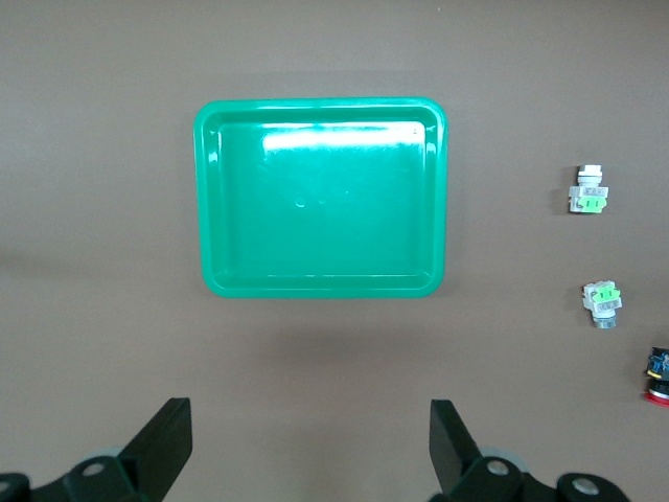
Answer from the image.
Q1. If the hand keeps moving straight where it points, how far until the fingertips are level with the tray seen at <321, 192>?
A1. 0.413 m.

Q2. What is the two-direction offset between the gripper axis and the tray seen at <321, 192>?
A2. 0.013 m to the left, 0.114 m up.

